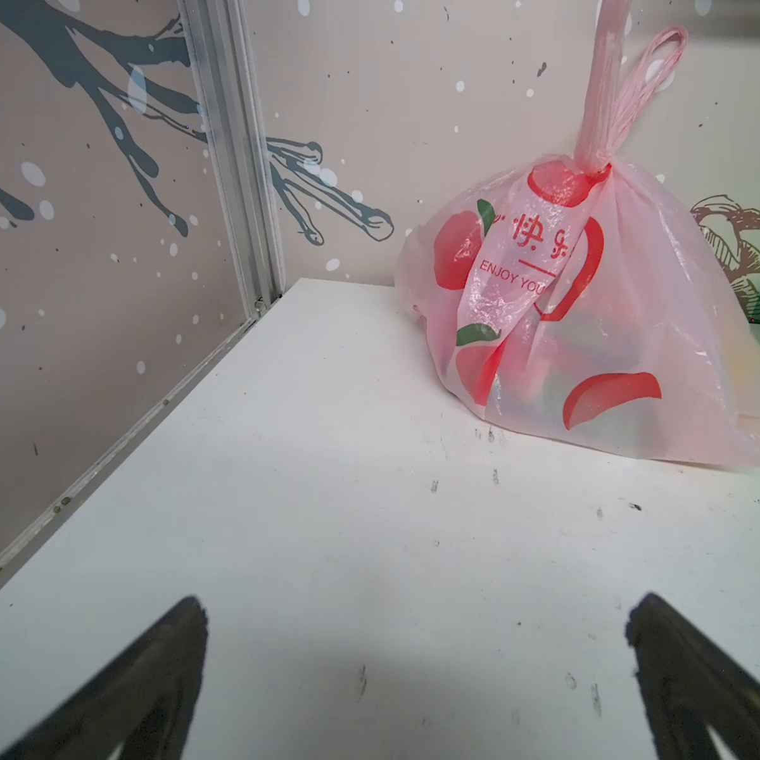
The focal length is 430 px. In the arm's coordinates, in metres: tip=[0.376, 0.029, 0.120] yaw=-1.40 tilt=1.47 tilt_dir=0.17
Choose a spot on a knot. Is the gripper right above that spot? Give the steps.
Knot: pixel (598, 168)
Going straight down, the gripper lands: below the picture
Offset right in the picture ≈ 0.110 m
Offset up in the picture ≈ 0.226 m
Picture right, in the arm's axes = (cos(yaw), sin(yaw)) = (cos(-1.40), sin(-1.40)) = (0.170, -0.985)
Picture up, in the arm's axes = (-sin(yaw), cos(yaw)) = (0.985, 0.170)
Move = offset right * picture right + offset up * picture up = 0.110 * (0.170, -0.985) + 0.226 * (0.985, 0.170) = (0.241, -0.070) m
New position = tip + move = (0.376, 0.029) + (0.241, -0.070) = (0.617, -0.041) m
Length of the move = sqrt(0.241^2 + (-0.070)^2) = 0.251 m
Lined up (within 0.02 m)? 0.251 >= 0.02, so no
